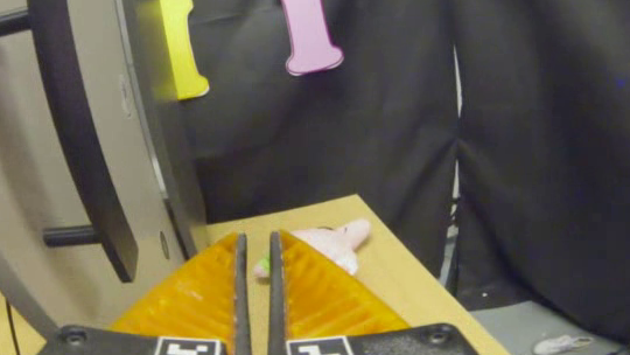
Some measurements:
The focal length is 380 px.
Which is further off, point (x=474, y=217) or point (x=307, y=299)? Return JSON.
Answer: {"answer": "point (x=474, y=217)"}
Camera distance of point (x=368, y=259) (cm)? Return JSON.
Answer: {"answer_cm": 80.7}
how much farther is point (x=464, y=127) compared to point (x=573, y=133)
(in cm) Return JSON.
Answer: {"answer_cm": 35.0}
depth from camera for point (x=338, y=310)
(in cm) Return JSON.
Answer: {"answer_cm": 9.9}
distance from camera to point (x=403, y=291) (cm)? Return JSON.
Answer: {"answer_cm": 70.8}
